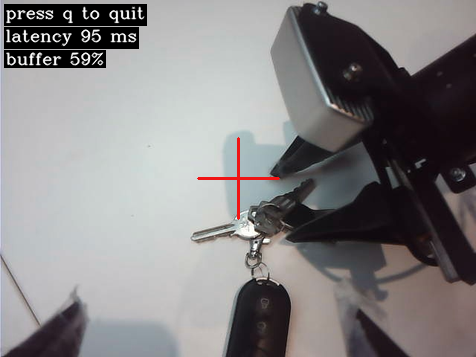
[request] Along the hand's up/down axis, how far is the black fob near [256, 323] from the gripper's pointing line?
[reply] 96 millimetres down
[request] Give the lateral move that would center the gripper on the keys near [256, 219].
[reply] 17 millimetres right
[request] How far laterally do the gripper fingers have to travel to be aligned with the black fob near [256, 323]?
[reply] 16 millimetres right
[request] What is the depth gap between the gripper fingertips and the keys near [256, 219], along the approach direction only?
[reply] about 135 millimetres
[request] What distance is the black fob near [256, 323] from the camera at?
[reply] about 204 millimetres
